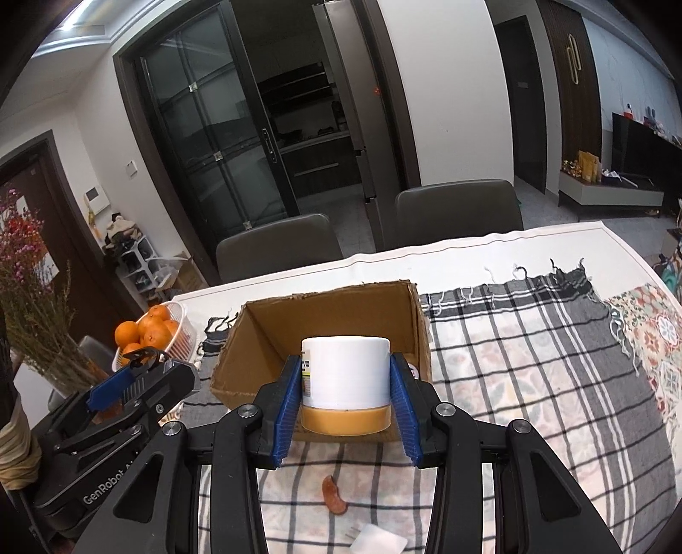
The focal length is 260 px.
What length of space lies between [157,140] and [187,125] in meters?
0.26

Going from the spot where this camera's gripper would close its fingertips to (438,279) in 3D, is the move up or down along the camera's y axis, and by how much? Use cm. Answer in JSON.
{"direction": "up", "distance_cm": 6.6}

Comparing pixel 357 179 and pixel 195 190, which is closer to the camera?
pixel 195 190

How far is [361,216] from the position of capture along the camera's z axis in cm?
251.2

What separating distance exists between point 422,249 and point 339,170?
9.408ft

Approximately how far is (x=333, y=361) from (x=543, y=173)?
3.22m

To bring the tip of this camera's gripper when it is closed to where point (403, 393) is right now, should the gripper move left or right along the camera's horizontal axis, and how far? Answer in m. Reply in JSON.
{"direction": "right", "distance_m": 0.019}

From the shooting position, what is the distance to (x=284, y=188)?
142.7 cm

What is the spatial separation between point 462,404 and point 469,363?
6.9 centimetres

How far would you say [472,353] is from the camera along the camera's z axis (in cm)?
36.8

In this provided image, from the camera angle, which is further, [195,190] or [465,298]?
[195,190]

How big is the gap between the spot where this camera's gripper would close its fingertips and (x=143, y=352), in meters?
0.16

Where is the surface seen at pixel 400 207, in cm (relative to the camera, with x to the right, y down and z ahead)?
(14.4, -22.3, 64.8)

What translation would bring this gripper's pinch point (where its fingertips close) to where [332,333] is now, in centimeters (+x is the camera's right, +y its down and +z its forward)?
(-1.9, 2.0, 24.3)

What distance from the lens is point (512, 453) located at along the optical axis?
5.1cm

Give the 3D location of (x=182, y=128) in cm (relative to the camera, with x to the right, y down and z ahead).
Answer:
(-99.2, -100.9, 113.4)

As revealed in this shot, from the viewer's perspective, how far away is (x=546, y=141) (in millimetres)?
1763

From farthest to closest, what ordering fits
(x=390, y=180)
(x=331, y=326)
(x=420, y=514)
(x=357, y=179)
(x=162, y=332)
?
(x=357, y=179) > (x=390, y=180) > (x=162, y=332) > (x=331, y=326) > (x=420, y=514)

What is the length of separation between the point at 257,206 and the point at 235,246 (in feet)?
3.14

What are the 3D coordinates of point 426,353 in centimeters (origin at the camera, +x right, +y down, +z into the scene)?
(7.2, 5.3, 22.3)

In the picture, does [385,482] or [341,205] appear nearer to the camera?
[385,482]

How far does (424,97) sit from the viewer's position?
0.98 meters

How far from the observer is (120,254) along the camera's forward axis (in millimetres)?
1307

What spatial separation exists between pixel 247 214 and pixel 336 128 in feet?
7.34

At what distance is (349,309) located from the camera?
0.34 metres

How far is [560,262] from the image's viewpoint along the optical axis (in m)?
0.45

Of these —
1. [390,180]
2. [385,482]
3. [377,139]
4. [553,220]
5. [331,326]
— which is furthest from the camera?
[553,220]
